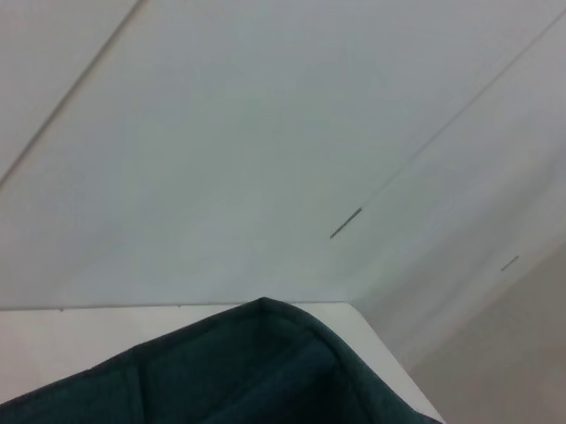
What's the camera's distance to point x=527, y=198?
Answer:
roughly 98.0 cm
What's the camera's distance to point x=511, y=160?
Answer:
roughly 79.1 cm
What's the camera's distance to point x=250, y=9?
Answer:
roughly 33.2 cm
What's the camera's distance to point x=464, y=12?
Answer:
roughly 45.9 cm
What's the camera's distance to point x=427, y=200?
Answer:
roughly 73.2 cm
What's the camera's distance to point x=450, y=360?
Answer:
roughly 163.8 cm
